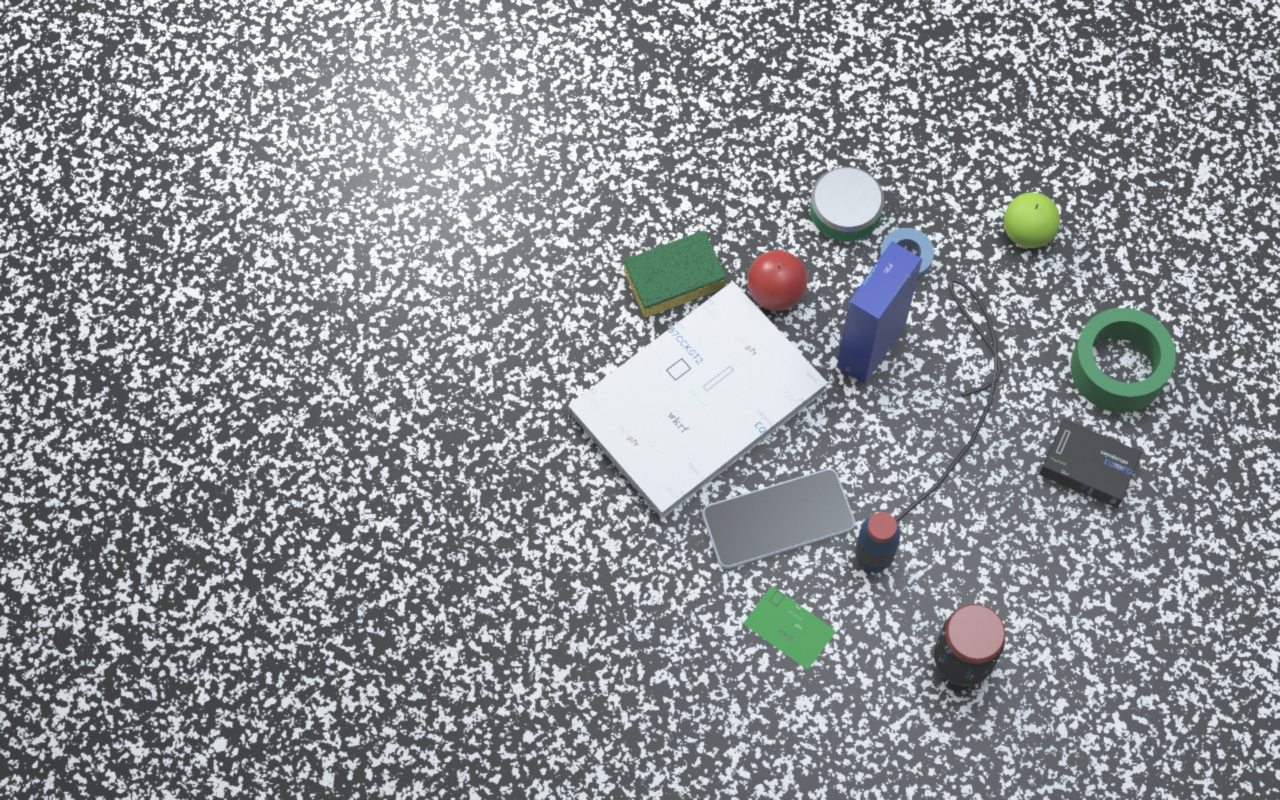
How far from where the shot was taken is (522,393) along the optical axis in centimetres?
230.1

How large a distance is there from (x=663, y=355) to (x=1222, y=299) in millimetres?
649

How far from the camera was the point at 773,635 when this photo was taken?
2185 mm

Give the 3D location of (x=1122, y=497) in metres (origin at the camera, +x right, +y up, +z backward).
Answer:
(0.528, -0.107, -2.212)

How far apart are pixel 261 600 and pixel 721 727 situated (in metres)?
0.521

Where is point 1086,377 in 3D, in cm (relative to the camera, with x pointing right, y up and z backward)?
(49.7, 2.5, -225.1)

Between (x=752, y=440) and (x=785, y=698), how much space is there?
290 millimetres

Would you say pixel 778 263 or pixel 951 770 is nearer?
pixel 951 770

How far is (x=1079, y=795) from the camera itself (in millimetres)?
2114

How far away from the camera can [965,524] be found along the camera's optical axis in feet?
7.320

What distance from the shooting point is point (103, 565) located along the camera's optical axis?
2230 millimetres

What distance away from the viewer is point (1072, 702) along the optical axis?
215.2 centimetres

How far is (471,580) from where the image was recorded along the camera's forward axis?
221.6 cm

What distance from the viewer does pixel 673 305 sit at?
2333 mm

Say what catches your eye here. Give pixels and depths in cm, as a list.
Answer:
- book (697, 399): 226.9 cm
- can (846, 204): 234.8 cm

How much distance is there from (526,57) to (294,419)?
1.769 feet
